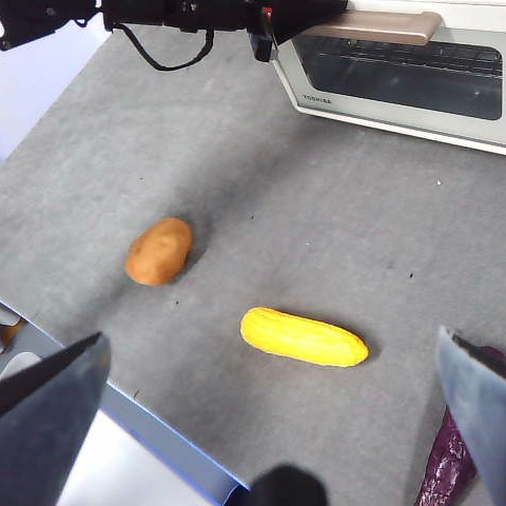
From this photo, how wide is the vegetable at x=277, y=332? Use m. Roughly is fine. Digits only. 0.04
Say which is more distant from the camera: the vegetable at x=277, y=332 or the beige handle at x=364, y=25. vegetable
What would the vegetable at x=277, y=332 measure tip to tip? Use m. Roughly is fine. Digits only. 0.13
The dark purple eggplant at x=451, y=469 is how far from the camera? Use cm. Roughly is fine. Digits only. 37
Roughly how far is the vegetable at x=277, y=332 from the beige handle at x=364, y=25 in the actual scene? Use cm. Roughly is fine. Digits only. 29
